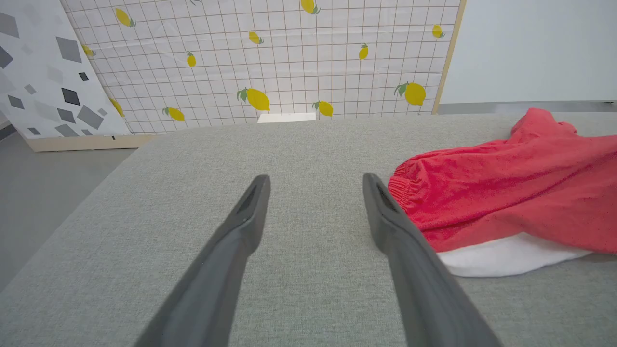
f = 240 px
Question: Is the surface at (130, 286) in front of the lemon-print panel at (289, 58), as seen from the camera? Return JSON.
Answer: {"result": true}

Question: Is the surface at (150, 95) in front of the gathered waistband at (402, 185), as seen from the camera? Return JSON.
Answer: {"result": false}

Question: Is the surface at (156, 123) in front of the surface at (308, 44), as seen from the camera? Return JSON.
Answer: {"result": false}

